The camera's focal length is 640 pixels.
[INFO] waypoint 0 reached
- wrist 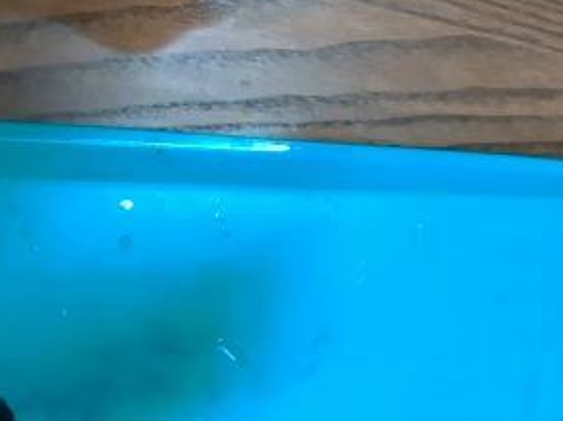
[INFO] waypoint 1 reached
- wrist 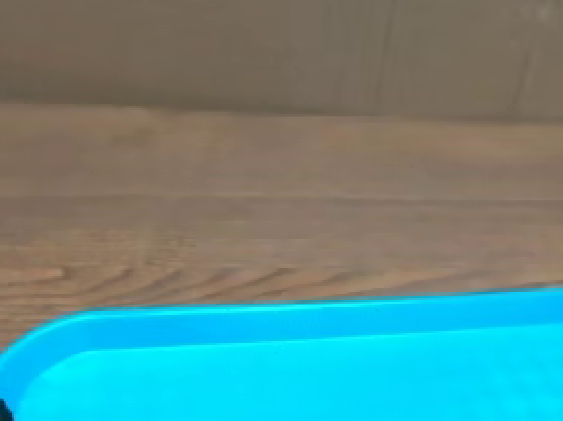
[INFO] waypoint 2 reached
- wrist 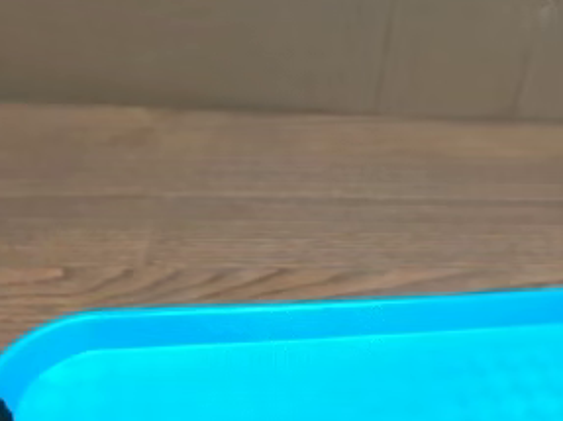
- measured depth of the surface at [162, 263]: 15.7 inches.
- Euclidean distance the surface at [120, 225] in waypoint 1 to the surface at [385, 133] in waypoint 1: 10.5 inches.
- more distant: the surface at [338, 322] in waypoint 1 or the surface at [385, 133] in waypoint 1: The surface at [385, 133] in waypoint 1.
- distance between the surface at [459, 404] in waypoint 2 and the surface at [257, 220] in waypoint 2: 7.7 inches.
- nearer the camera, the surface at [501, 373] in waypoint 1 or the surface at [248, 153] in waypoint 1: The surface at [501, 373] in waypoint 1.
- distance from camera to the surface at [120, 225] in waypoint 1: 17.0 inches.
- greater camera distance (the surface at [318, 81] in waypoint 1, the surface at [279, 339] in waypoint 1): The surface at [318, 81] in waypoint 1.
